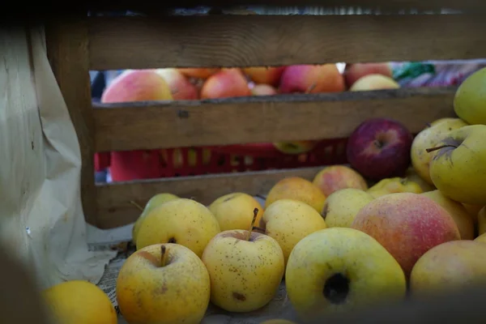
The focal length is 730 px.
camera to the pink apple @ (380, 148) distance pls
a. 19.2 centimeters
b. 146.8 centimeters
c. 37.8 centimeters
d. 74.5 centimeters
d.
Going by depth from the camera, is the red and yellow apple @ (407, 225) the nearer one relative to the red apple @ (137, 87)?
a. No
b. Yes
b.
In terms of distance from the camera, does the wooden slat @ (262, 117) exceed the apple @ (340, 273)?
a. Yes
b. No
a.
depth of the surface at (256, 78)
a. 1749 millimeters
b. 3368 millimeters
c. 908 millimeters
c.
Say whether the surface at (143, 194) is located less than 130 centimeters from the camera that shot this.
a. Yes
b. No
a.
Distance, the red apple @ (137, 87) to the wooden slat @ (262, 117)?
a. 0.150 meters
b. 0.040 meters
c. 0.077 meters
a.
